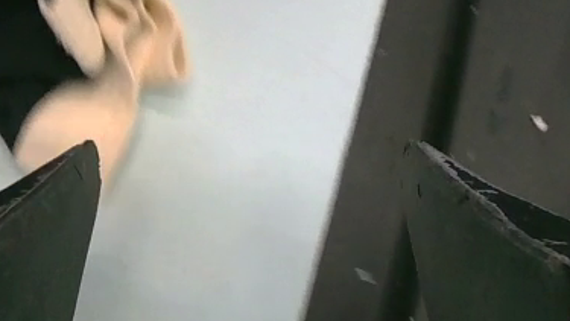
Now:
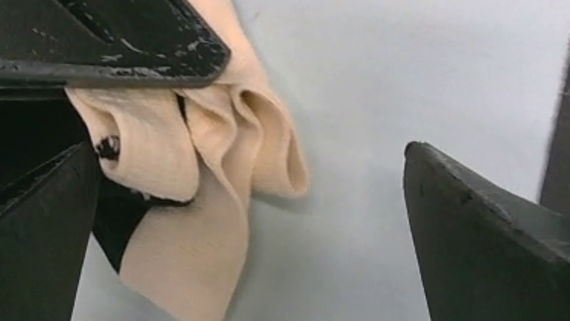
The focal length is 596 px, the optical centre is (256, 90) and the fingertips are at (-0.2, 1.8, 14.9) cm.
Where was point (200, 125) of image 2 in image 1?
[106, 18]
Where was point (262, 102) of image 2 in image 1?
[159, 7]
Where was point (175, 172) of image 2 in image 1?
[90, 39]
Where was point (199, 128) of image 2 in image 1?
[106, 20]
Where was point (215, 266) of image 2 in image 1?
[104, 140]
